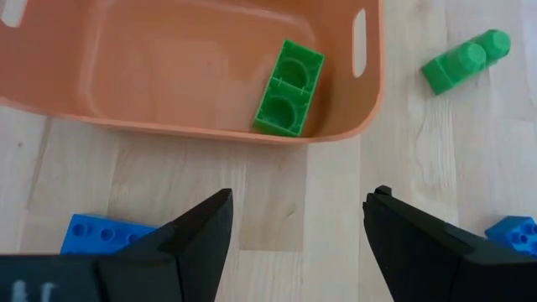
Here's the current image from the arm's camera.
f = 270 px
Question: How far forward is the green block, measured from the fingertips along where the gripper points?
Answer: about 90 millimeters

Question: Compute the up-down displacement of the green block from the gripper's pointing axis in the tool frame.
Answer: up: 31 millimeters

